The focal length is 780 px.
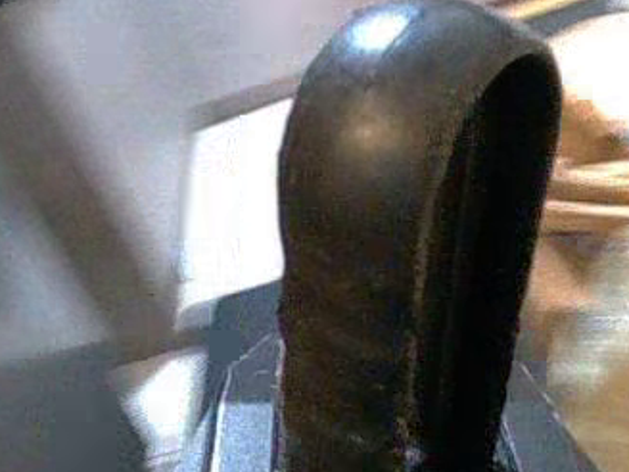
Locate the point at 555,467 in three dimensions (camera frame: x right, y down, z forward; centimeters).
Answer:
(2.4, 2.3, 7.6)

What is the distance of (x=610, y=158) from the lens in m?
0.884

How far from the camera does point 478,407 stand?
0.241 feet

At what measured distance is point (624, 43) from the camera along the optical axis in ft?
3.426

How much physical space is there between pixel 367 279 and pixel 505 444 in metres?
0.030

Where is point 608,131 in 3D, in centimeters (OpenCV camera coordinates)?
(33.3, -11.8, 89.3)

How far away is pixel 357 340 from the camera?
0.198 feet

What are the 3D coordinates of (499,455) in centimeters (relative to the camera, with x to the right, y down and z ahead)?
(1.9, 2.2, 7.9)

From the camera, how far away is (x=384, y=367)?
61 mm

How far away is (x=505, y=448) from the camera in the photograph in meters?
0.079

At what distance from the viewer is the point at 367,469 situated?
0.208 feet

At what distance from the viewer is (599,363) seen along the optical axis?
0.611 meters

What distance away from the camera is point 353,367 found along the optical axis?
61 millimetres
